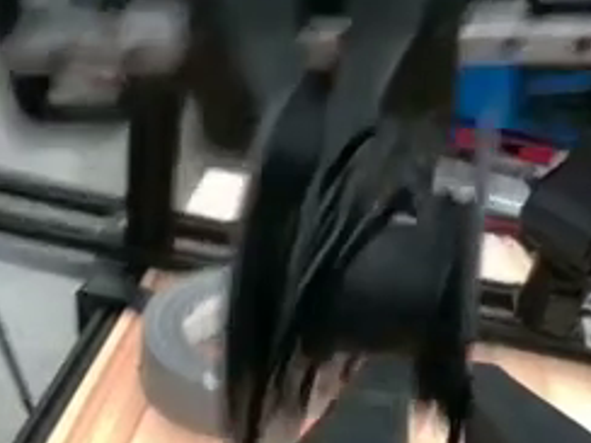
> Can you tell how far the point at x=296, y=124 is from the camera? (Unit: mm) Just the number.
157
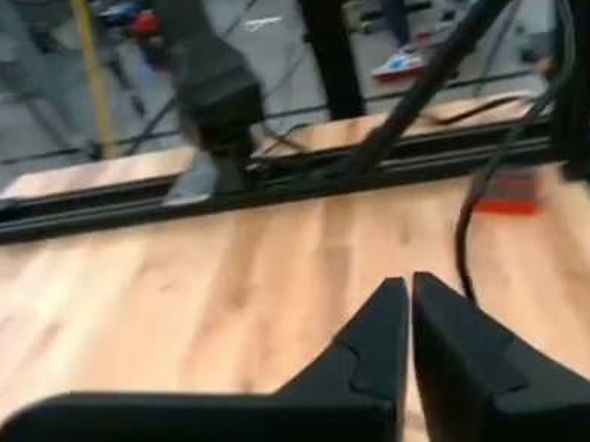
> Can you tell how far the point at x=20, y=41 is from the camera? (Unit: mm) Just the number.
2606
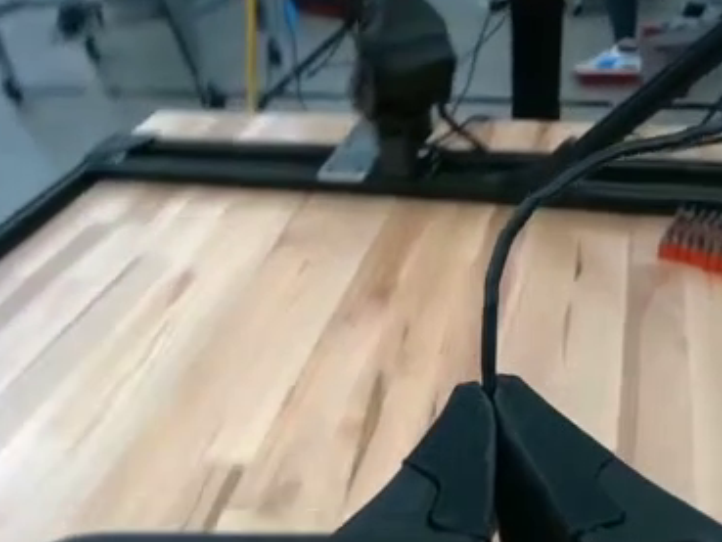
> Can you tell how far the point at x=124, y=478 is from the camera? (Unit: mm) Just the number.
411
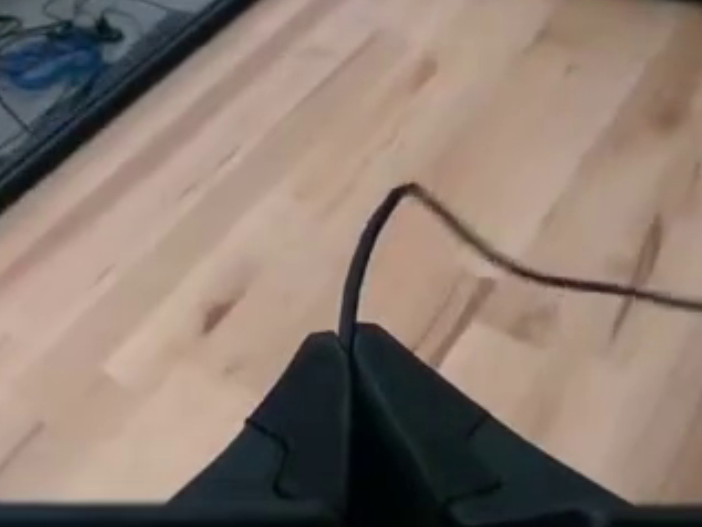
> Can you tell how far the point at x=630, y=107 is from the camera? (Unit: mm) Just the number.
524
